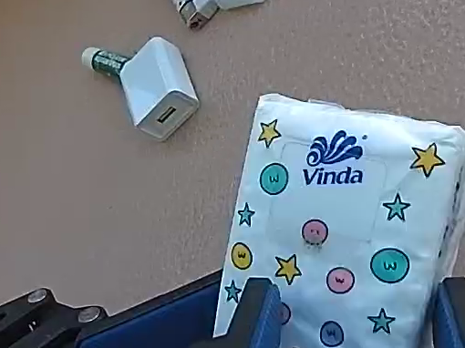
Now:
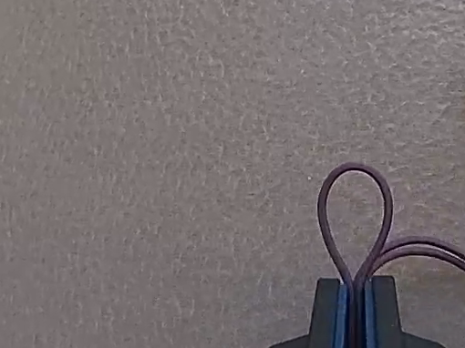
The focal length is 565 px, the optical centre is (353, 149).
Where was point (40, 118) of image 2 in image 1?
hidden
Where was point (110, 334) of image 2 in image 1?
hidden
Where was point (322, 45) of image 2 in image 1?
out of view
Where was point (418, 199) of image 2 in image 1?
out of view
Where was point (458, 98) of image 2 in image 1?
out of view
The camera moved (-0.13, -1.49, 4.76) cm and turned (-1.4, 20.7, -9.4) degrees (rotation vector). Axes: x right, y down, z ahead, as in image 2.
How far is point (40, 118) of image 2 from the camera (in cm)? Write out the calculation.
Match in image 1: hidden, so can't triangulate
Estimated depth ~ 18.1 cm
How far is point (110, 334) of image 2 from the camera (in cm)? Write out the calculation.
Match in image 1: hidden, so can't triangulate
Estimated depth ~ 15.2 cm
